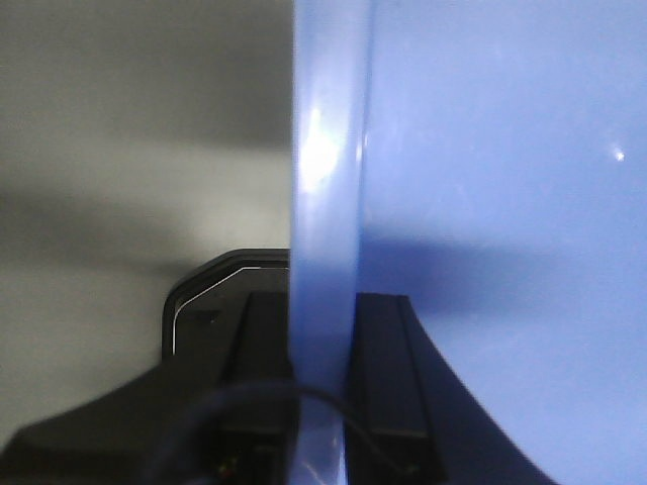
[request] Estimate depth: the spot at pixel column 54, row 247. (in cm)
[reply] 89.3 centimeters
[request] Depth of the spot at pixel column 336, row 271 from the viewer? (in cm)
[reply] 9.0 centimeters
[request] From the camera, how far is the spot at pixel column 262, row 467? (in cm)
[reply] 7.3 centimeters
